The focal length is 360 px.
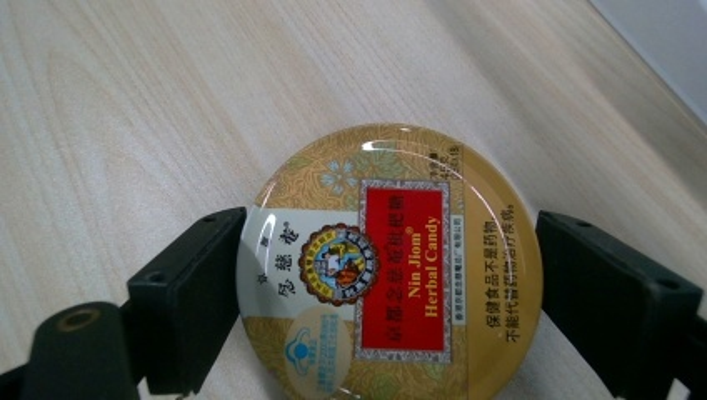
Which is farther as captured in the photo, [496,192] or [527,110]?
[527,110]

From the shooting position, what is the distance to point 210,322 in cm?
7.1

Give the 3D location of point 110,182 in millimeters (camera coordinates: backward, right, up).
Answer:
(-112, -75, 5)

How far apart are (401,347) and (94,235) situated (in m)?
0.096

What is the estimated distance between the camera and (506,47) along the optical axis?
12.0cm

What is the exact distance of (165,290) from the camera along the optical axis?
5.8 centimetres

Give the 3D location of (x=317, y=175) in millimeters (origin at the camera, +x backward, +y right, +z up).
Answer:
(-87, -8, 6)

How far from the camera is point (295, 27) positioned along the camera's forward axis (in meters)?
0.123

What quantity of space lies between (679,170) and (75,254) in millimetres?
185

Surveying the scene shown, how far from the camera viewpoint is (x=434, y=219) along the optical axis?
0.277 feet

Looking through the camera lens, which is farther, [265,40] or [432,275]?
[265,40]

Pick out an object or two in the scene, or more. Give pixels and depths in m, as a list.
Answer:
- round gold herbal candy tin (392,265): 0.082 m

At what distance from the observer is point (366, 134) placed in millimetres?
89

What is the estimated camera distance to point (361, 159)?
0.287ft

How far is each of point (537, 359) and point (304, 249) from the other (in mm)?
73

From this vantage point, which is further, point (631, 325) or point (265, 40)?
point (265, 40)

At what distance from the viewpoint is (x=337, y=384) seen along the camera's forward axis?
77 mm

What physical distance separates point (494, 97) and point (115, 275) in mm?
128
